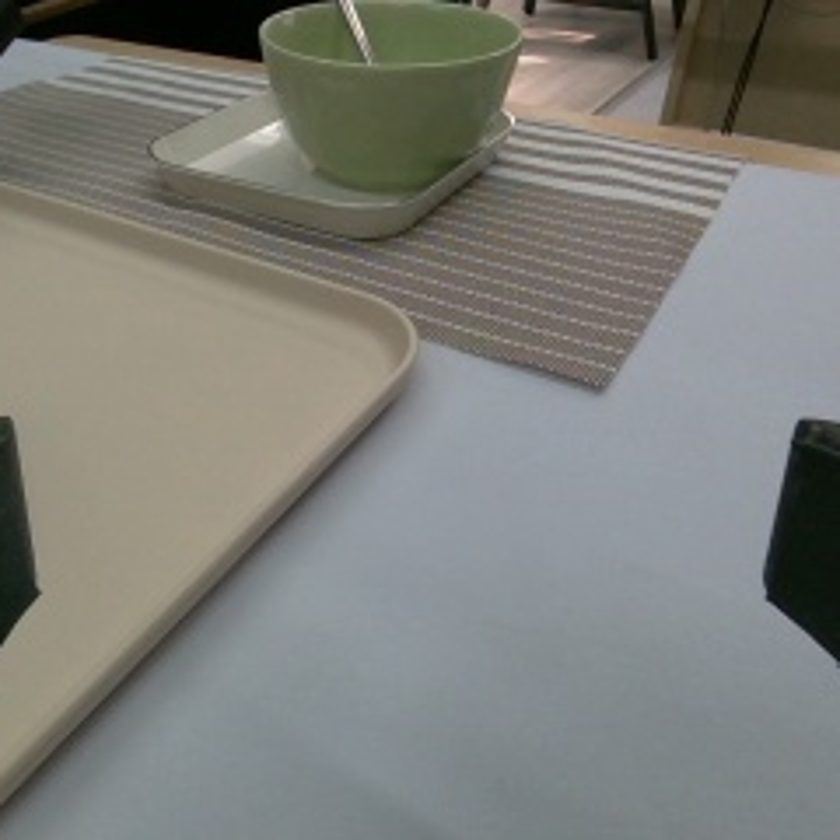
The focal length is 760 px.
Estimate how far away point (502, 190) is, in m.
0.37
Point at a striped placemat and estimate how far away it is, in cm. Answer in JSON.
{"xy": [530, 274], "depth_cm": 30.6}
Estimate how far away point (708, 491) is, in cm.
21.0
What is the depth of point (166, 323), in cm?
27.9
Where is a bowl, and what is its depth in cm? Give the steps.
Pixel: (390, 117)
Edges: (278, 96), (502, 96)
Span in the image = 502 − 278 = 224 px
Real span ≈ 9.9 cm
Depth = focal length × real span ÷ span in the image = 760 × 9.9 ÷ 224 = 33.6 cm
